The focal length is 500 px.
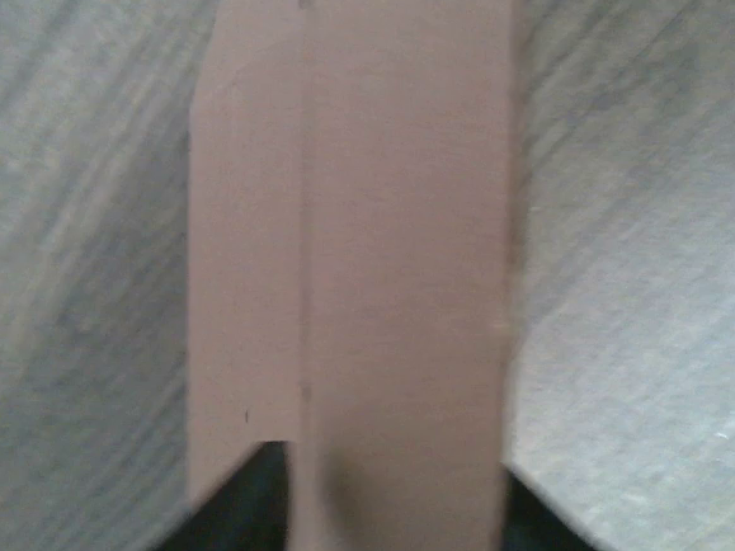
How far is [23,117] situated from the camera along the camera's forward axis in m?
0.259

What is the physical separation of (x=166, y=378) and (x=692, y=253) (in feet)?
0.746

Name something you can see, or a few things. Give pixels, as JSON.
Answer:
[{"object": "paper box", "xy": [377, 232]}]

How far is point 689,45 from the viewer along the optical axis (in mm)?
170

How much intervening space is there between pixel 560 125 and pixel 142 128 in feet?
0.613

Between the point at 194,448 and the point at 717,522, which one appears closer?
the point at 717,522

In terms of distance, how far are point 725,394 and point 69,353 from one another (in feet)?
0.957

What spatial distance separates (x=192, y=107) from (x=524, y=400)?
0.631 ft

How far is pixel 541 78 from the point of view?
0.606 feet

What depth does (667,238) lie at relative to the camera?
0.174 meters

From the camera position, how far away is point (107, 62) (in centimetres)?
24.3

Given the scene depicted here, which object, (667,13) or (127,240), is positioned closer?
(667,13)

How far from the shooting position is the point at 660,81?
0.569 ft

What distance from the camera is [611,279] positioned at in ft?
0.590

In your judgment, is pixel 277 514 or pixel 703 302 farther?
pixel 703 302

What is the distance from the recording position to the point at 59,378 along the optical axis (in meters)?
0.258

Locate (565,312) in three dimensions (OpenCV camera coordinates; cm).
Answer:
(7.4, 1.4, 18.4)

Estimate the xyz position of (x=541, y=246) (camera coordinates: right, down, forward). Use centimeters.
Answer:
(6.5, -1.1, 18.6)
